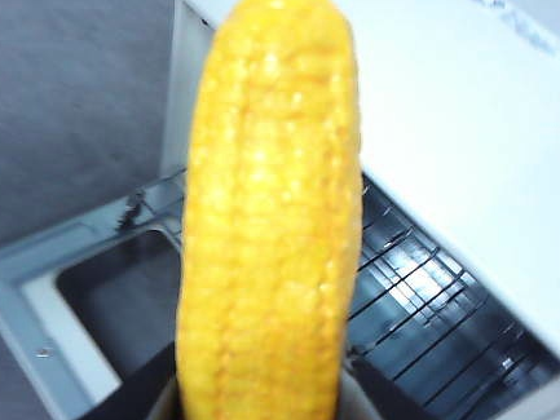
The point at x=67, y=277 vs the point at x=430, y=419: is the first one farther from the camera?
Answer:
yes
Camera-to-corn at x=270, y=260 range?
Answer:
9.9 cm
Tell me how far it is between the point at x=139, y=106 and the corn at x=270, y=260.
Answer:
50.7 cm
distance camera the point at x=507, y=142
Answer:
32.7 cm
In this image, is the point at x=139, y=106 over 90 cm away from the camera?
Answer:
no
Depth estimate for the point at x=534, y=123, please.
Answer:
34.4 cm
